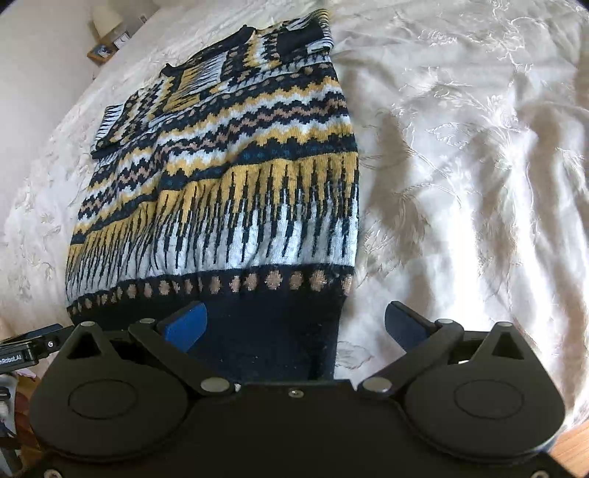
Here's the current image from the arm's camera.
Q: Which is the closer of the two, the surface at (119, 89) or the surface at (186, 20)?
A: surface at (119, 89)
Q: Q: distance between the surface at (362, 264) and the surface at (395, 307) (inches)? No need to be exact.
A: 3
Q: How far back from the lens is the surface at (156, 243) (inches)? No need to be exact.
A: 9
Q: In this picture, how far from the camera is the surface at (85, 159) (inches)? No need to be exact.
A: 16
Q: Is the surface at (395, 307) in excess of 2.8 in from the lens? Answer yes or no.
A: yes
